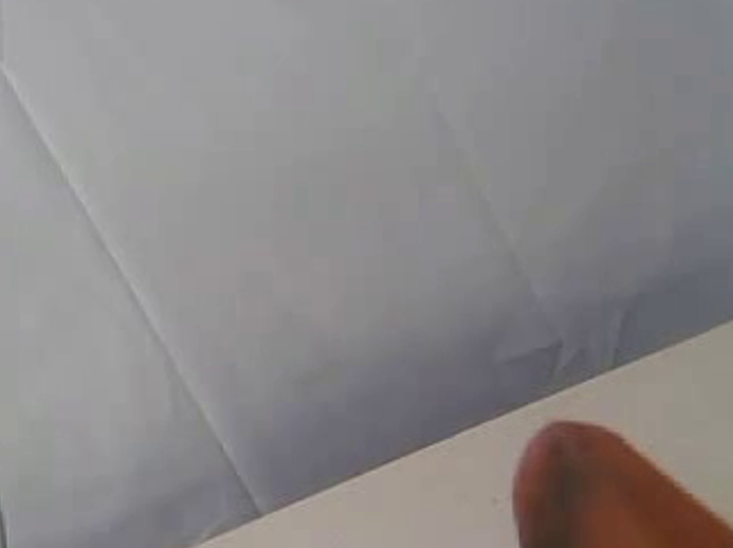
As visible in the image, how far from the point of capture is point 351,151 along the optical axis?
0.72 meters

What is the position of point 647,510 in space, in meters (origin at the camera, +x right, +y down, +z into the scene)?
(0.024, 0.020, 0.102)

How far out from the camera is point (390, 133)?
0.72 m

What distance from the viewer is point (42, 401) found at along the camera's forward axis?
784 mm

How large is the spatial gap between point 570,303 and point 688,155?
0.398 feet

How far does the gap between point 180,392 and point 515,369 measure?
0.757 feet

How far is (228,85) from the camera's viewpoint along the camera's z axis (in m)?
0.71

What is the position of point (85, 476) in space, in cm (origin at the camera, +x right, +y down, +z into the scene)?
(-20.3, 14.6, 80.5)

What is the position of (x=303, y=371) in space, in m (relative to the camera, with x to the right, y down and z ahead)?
(-0.043, 0.068, 0.778)

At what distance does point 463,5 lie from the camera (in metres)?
0.69

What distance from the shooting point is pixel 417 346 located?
2.535ft

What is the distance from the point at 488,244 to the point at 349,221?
0.304 ft

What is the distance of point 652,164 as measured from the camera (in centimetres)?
73.0

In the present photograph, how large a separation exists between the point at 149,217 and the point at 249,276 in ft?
0.26

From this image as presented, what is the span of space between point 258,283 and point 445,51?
0.648ft

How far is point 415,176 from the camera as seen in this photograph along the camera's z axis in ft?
2.40

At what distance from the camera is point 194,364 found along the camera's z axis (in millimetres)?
774

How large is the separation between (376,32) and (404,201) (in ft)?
0.37
